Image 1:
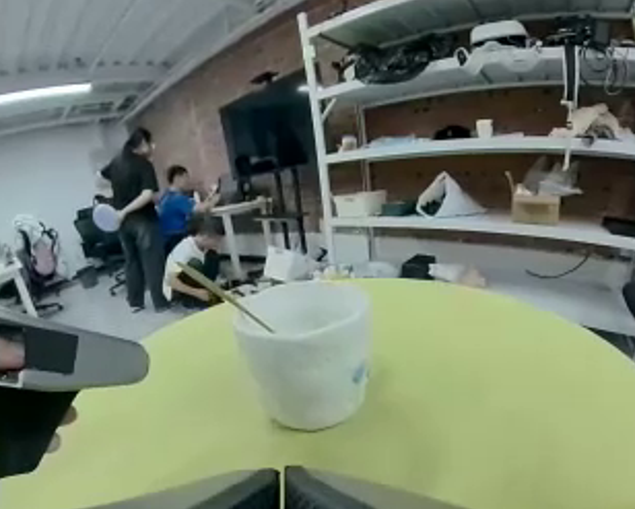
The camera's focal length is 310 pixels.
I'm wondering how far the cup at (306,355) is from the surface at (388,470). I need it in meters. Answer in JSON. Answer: {"estimate_m": 0.10}
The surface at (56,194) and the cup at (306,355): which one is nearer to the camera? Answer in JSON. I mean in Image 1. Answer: {"estimate": "cup at (306,355)"}
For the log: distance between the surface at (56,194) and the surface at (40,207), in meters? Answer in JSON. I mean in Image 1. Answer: {"estimate_m": 0.37}
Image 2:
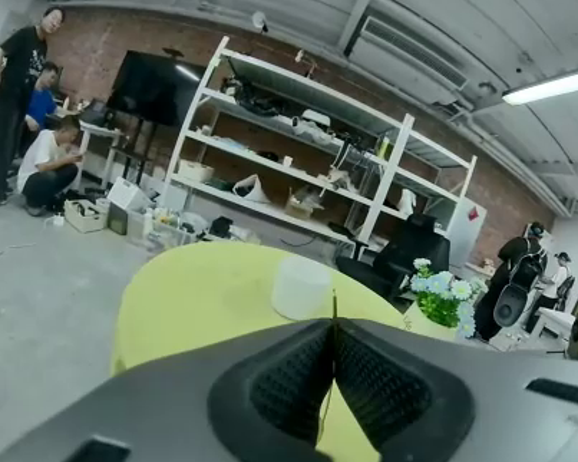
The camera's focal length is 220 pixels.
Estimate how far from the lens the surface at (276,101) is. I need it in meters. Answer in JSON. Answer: {"estimate_m": 1.90}
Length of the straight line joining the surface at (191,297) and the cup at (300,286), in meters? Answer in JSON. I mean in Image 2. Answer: {"estimate_m": 0.19}
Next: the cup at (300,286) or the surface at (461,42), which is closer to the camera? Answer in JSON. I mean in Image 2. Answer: {"estimate": "cup at (300,286)"}
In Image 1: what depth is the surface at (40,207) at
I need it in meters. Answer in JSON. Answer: {"estimate_m": 4.30}
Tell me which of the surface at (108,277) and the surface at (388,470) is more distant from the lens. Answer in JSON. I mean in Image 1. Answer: {"estimate": "surface at (108,277)"}
